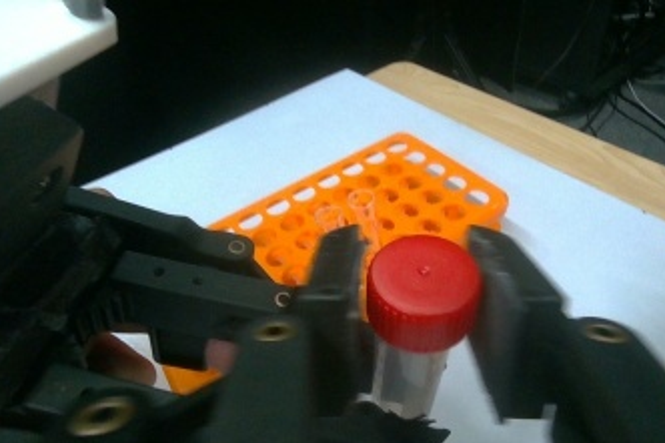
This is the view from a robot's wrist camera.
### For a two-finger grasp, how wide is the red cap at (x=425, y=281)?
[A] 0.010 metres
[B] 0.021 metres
B

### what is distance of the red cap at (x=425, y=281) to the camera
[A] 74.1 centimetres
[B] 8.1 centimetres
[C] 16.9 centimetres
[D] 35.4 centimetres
B

